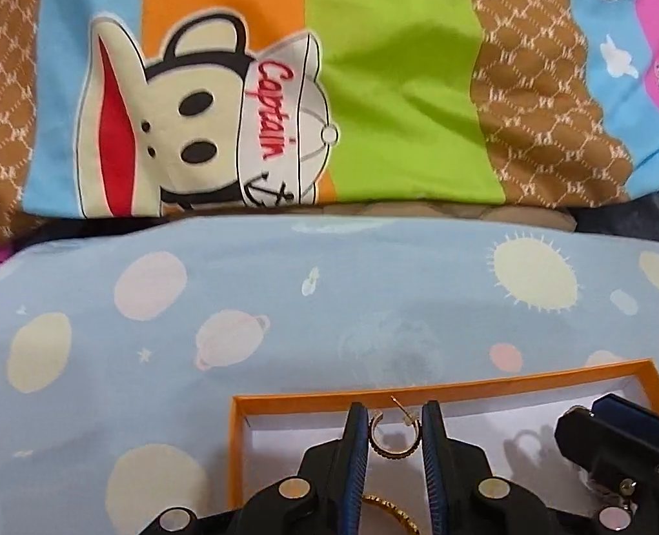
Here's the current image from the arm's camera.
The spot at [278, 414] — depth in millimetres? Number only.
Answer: 149
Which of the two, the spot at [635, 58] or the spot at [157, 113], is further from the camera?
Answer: spot at [635, 58]
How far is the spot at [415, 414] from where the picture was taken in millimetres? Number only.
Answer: 151
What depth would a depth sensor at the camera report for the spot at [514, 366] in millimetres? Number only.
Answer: 185
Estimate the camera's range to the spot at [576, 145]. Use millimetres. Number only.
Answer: 294
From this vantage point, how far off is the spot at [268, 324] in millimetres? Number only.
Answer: 200
